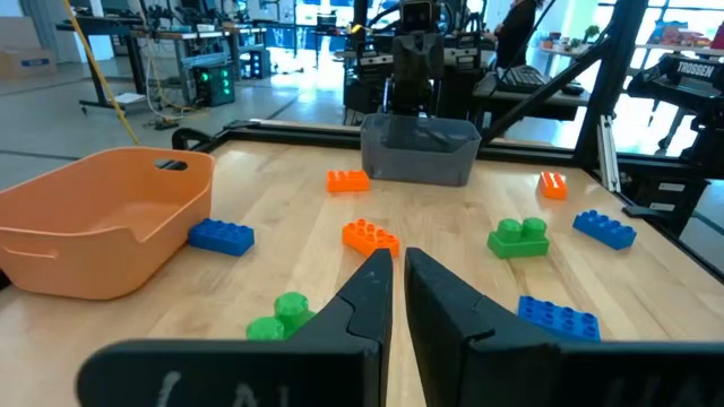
**If a robot mixed up left and right and fetched what it thought was the right one of the blue block at x=220, y=236 and the green block at x=518, y=241 in this image, which would it bring, the green block at x=518, y=241 or the blue block at x=220, y=236?
A. the green block
B. the blue block**
B

**Between saying the blue block at x=220, y=236 is on the photo's right and saying it is on the photo's left, which is the mistake, the first or the second?
A. the second
B. the first**
B

**Turn the image a quarter turn counterclockwise. Which of the blue block at x=220, y=236 or the blue brick at x=571, y=323 would then be further right?
A. the blue brick
B. the blue block**
A

**To get the green block at x=518, y=241 out of the picture by the shortest sideways route, do I slide it right or left?
A. right
B. left**
A

